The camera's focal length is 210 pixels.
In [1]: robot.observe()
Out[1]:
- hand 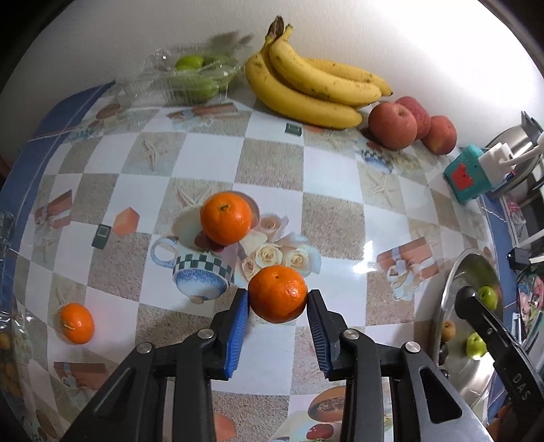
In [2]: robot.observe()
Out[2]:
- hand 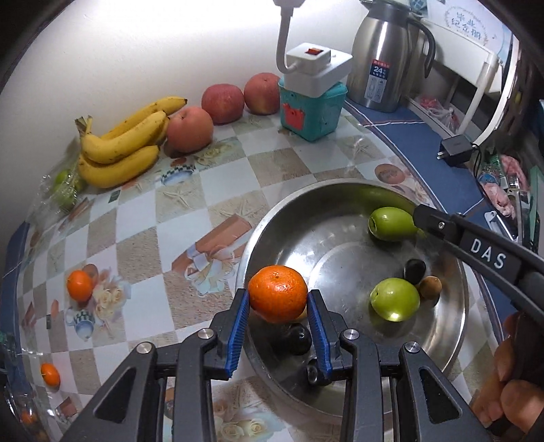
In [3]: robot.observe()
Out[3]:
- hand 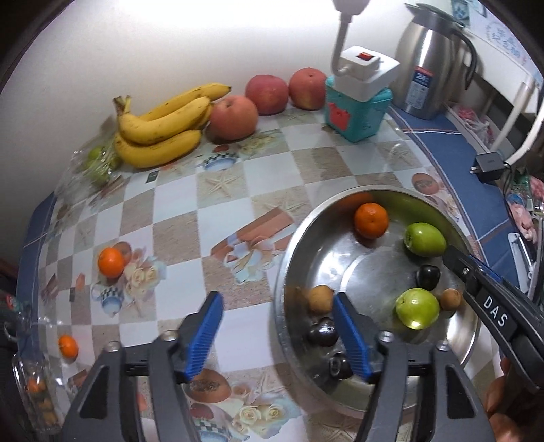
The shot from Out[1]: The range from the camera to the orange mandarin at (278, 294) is 11 cm.
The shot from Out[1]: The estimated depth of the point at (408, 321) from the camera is 17 cm.
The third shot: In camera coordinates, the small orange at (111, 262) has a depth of 20 cm.
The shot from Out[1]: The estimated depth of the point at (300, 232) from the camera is 18 cm.
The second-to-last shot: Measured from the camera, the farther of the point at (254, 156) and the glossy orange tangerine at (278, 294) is the point at (254, 156).
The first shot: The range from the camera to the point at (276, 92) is 21 cm.
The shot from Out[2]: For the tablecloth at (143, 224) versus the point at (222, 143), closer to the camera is the tablecloth at (143, 224).
